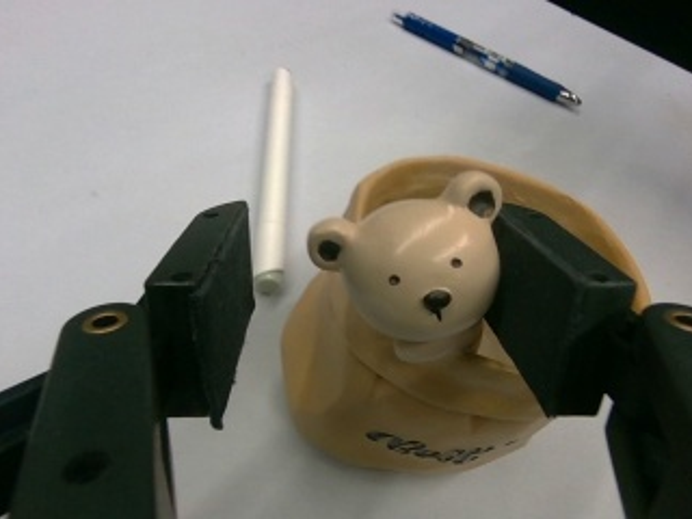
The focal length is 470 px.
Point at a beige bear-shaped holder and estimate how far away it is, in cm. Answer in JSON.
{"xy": [414, 403], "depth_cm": 11.0}
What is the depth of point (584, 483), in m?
0.163
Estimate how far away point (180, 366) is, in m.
0.077
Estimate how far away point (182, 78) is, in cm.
26.3
